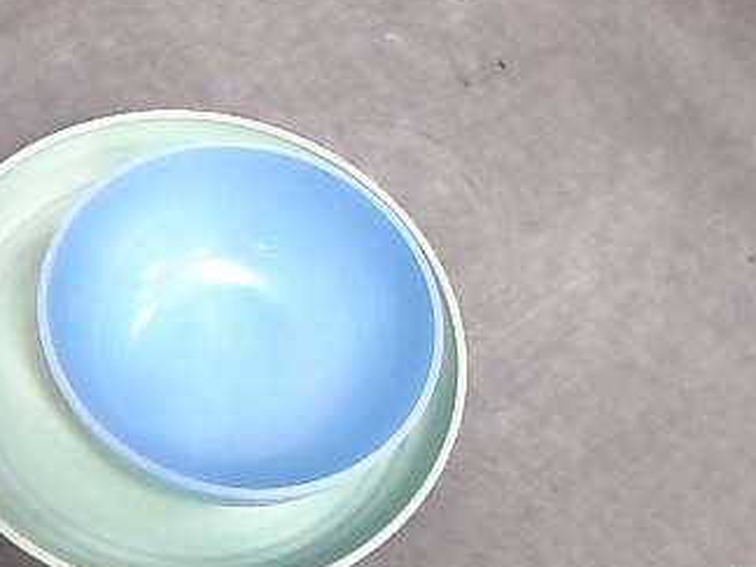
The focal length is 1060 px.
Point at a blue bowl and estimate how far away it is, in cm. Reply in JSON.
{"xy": [246, 323], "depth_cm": 40.7}
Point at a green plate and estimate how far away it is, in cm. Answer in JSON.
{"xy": [136, 535], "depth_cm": 34.7}
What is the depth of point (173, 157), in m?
0.384
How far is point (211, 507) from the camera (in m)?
0.358
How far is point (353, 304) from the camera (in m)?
0.398
